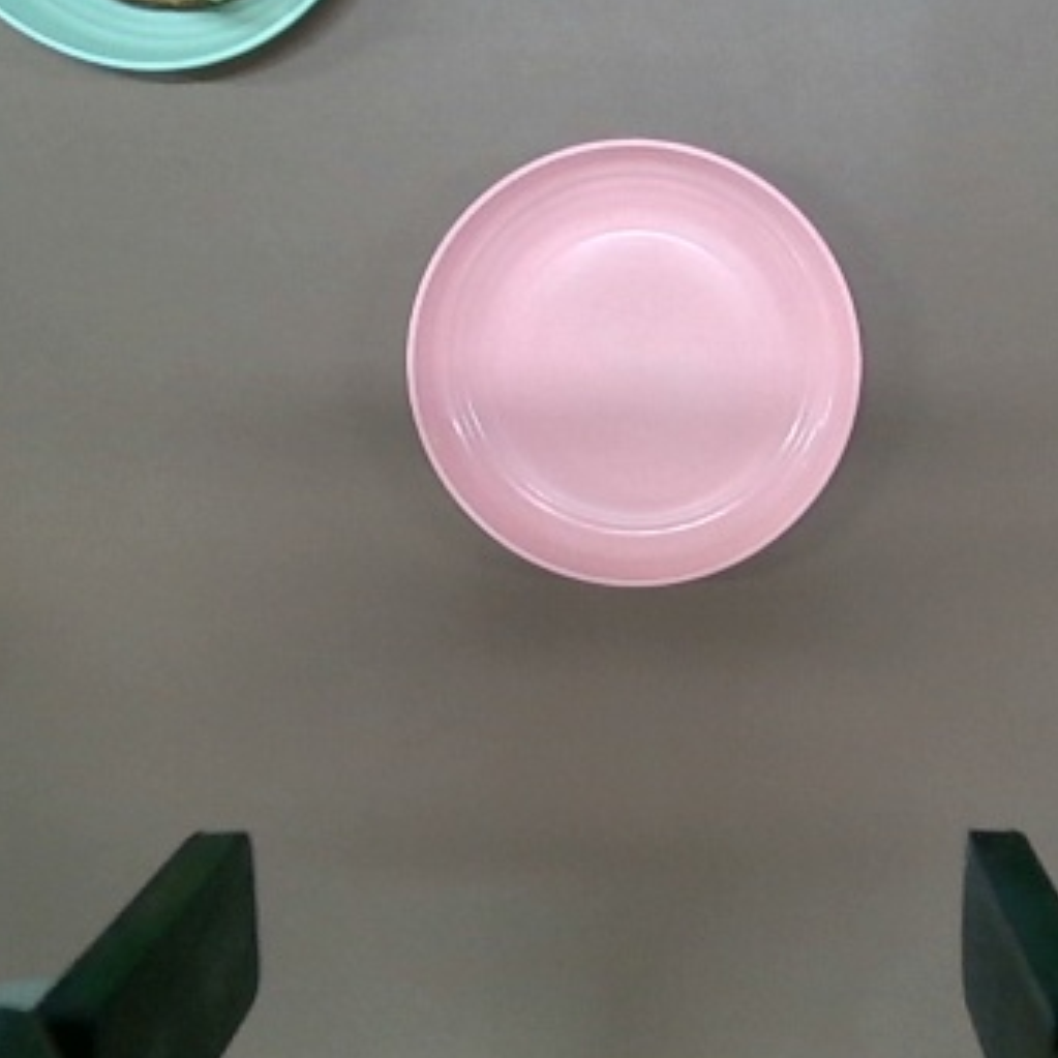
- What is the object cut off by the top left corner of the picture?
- It is a mint green plate, only partly in view.
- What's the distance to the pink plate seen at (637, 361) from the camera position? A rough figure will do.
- ~546mm
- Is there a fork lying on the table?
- No, there isn't
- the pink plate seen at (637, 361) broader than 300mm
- no
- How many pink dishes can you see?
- Just one
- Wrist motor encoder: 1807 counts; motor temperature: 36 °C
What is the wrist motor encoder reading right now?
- 1807 counts
